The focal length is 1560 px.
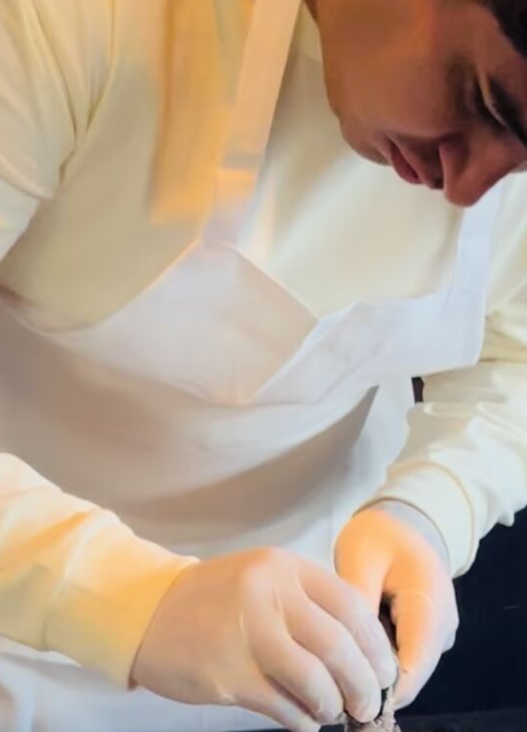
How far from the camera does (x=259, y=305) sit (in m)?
1.07

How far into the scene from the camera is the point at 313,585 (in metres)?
0.94

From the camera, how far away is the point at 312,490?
1323 millimetres

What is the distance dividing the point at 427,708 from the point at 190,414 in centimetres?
96

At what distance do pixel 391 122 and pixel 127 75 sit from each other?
169 mm

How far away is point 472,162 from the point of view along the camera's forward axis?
0.88 meters

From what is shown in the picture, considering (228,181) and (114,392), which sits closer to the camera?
(228,181)

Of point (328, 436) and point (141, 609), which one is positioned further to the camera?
point (328, 436)

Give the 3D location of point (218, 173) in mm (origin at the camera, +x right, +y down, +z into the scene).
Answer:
(-29, -123, 1003)

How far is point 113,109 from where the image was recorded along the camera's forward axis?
3.18 ft

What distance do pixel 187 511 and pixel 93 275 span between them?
11.0 inches

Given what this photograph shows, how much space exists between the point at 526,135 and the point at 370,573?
374 millimetres

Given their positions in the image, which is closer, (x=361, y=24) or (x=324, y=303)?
(x=361, y=24)

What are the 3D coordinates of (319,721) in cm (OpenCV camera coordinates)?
(3, 22, 95)

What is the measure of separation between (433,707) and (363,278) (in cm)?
105

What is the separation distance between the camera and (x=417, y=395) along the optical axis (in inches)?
90.1

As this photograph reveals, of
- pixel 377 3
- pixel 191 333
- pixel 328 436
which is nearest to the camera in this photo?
pixel 377 3

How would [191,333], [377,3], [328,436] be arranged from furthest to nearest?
1. [328,436]
2. [191,333]
3. [377,3]

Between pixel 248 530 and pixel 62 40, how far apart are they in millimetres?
515

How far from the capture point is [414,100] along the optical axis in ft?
2.88

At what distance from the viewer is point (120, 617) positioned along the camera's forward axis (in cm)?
93

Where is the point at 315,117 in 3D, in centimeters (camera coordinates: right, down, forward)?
(3, -16, 104)

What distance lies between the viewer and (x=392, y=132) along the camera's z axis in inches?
35.9
